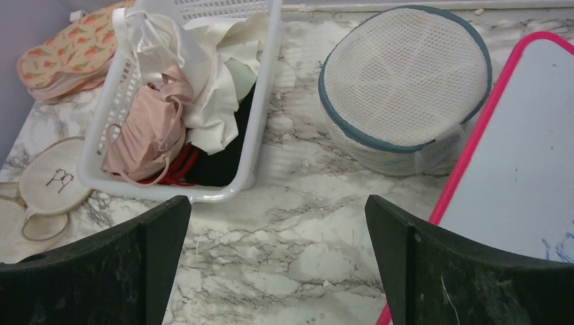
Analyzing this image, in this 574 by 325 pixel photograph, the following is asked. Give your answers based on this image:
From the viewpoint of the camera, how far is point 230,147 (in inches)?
16.39

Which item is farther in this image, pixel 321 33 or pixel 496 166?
pixel 321 33

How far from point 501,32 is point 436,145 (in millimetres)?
242

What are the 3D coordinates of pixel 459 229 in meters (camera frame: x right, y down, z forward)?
(0.110, 0.042, 0.189)

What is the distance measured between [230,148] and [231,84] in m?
0.089

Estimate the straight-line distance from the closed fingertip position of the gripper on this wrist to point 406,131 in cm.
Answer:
17.0

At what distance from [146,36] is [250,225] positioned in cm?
27.5

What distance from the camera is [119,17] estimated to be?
0.409 meters

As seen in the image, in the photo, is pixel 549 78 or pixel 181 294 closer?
pixel 549 78

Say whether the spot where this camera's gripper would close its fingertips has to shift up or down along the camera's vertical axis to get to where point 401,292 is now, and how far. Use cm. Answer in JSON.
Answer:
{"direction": "down", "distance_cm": 2.7}

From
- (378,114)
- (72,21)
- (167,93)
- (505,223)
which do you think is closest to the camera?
(505,223)

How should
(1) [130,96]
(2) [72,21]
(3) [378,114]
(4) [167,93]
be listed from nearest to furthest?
(3) [378,114], (4) [167,93], (1) [130,96], (2) [72,21]

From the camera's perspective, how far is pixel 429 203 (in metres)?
0.352

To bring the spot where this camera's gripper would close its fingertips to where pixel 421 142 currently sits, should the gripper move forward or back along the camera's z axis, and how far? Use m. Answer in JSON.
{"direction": "forward", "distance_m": 0.111}

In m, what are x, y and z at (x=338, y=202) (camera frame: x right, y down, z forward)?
(0.065, 0.050, 0.385)

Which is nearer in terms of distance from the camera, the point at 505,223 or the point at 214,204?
the point at 505,223

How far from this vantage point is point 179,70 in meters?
0.365

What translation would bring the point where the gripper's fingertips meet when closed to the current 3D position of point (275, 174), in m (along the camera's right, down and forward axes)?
(-0.013, -0.004, 0.275)

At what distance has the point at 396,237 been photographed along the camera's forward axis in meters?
0.108

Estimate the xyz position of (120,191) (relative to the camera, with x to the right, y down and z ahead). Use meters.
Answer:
(-0.211, 0.033, 0.365)

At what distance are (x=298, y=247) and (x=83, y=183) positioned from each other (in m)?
0.299

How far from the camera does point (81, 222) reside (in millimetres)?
508

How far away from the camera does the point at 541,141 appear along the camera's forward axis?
20.4 centimetres

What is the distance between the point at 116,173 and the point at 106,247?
365mm

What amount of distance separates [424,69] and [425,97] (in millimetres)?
34

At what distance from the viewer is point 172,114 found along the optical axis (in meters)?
0.380

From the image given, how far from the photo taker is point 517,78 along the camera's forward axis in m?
0.205
